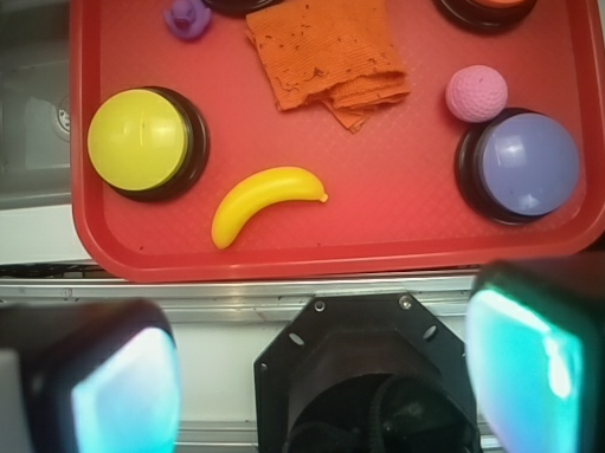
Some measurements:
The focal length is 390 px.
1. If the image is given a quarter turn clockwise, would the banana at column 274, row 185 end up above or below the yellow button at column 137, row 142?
below
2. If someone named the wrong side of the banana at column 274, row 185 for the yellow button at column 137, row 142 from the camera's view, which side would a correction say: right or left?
left
